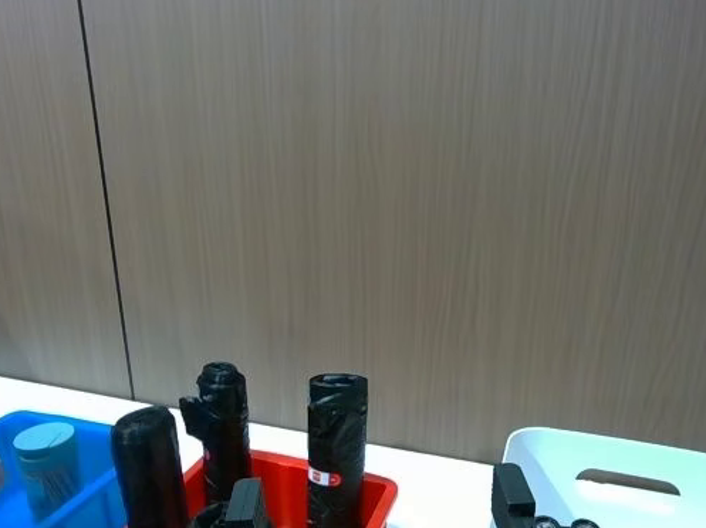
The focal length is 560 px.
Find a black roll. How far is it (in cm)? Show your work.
Position in the image: (337, 408)
Endpoints: (308, 475), (362, 476)
Apparent size = sqrt((362 - 308)^2 + (476 - 475)^2) = 54 px
Real size ≈ 4.2 cm
Depth = focal length * real size / apparent size = 560 * 4.2 / 54 = 43.6 cm
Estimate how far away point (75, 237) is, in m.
0.686
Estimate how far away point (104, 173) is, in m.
0.649
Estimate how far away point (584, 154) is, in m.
0.495
